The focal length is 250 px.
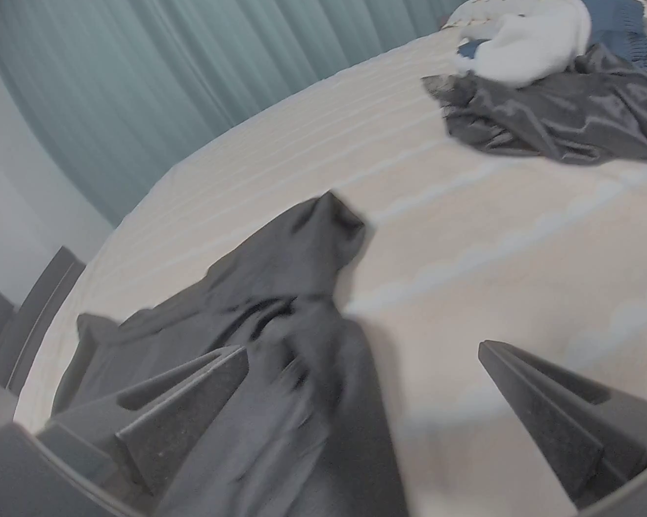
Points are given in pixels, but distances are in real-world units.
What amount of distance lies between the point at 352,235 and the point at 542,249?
0.435 ft

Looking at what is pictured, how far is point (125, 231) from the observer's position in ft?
2.497

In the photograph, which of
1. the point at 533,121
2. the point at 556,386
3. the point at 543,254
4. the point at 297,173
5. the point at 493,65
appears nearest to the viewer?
the point at 556,386

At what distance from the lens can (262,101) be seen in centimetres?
130.8

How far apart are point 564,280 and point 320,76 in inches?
58.95

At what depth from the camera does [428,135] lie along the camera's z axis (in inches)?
9.89

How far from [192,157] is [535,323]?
4.417ft

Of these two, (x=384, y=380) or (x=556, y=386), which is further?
(x=384, y=380)

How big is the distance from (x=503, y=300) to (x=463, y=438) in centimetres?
7.4

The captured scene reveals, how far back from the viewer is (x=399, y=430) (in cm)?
10.9

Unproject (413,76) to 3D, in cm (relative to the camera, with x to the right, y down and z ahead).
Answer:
(18.5, -38.3, 43.0)

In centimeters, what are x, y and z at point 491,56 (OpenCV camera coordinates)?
(16.5, -19.8, 16.9)

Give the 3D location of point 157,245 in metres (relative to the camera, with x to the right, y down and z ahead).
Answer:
(-0.327, -0.018, 0.459)

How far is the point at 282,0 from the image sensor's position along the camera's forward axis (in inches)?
35.05

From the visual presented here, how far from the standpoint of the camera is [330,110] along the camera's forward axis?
20.00 inches

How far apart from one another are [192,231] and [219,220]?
7.3cm

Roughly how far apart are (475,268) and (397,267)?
0.168 feet

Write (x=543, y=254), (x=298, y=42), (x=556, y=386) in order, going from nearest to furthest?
1. (x=556, y=386)
2. (x=543, y=254)
3. (x=298, y=42)

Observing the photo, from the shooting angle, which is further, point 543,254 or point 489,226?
point 489,226

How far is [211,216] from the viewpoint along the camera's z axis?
40.3cm

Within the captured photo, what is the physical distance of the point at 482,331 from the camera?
0.116 metres

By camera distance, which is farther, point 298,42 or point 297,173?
point 298,42

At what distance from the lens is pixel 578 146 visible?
4.84 inches
